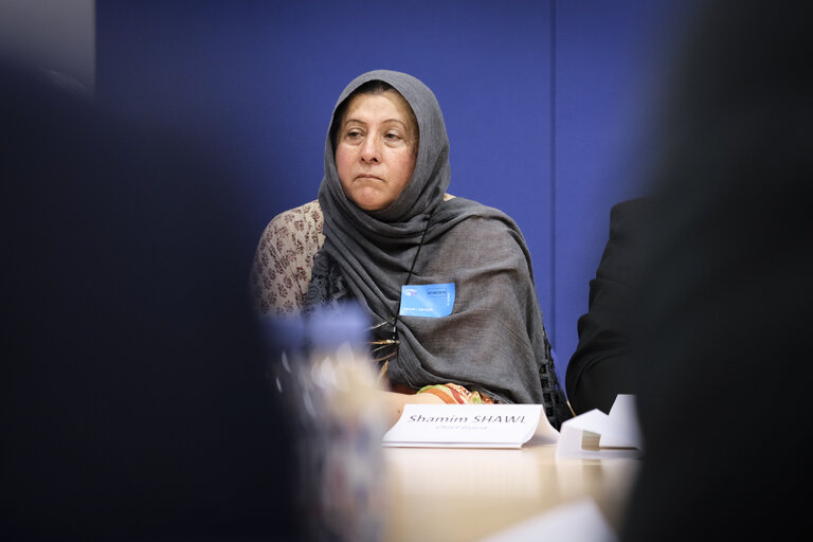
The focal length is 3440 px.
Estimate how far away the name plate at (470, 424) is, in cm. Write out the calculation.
Endpoints: (385, 433), (558, 433)
Physical size: about 22.7 cm
Size in pixels = 558 - 385 = 173 px
Depth = focal length * physical size / size in pixels = 3440 * 22.7 / 173 = 451.4 cm
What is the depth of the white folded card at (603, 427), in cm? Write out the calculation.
Endpoints: (557, 442), (641, 441)
Physical size: about 10.5 cm
Size in pixels = sqrt((641 - 557)^2 + (442 - 441)^2) = 84 px
Depth = focal length * physical size / size in pixels = 3440 * 10.5 / 84 = 430.0 cm
